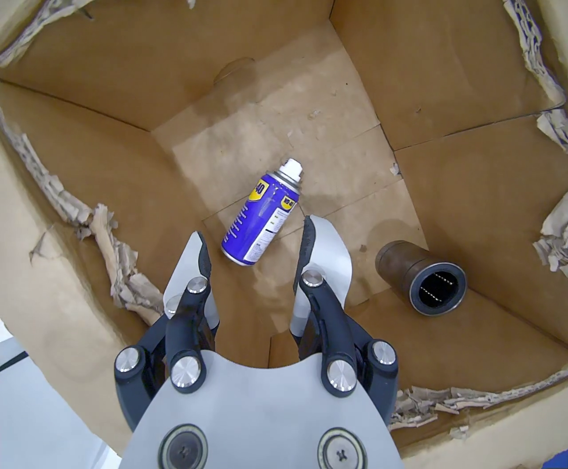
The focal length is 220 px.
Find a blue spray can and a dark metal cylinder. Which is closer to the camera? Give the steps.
Blue spray can: pixel (264, 213), depth ≈ 20.2 cm
Dark metal cylinder: pixel (419, 275), depth ≈ 17.4 cm
Depths: 17.4 < 20.2
Closer to the camera: dark metal cylinder
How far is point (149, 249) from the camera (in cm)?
15.7
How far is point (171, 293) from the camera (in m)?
0.089
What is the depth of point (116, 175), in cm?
15.9
